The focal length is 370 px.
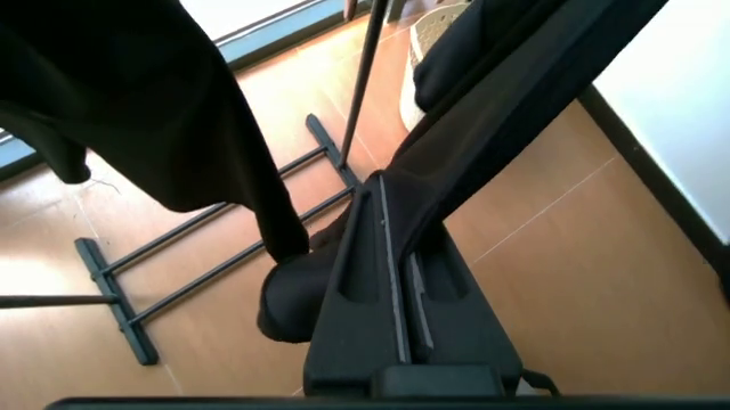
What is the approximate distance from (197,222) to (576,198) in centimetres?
125.4

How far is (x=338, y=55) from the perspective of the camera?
134.8cm

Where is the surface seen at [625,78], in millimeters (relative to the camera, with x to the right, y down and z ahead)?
(915, -443, 1263)

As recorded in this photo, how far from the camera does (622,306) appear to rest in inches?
46.24

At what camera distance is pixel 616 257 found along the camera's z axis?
1227 mm

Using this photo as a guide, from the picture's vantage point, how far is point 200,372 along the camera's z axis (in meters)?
1.003

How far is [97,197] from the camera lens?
44.09 inches

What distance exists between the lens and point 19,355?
975 mm

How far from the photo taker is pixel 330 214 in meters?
1.158

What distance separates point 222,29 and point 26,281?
95.5 centimetres

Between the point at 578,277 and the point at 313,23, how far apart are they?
1.253 metres

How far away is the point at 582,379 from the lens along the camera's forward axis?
108.8cm

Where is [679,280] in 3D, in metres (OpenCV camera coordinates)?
(1.072, 0.253, 1.228)

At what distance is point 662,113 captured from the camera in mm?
1191

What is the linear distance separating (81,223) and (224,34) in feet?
2.440

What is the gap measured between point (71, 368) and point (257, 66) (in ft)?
3.466

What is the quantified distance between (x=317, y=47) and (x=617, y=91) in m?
1.084

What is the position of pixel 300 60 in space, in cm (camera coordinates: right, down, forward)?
(-21.5, -51.7, 131.8)
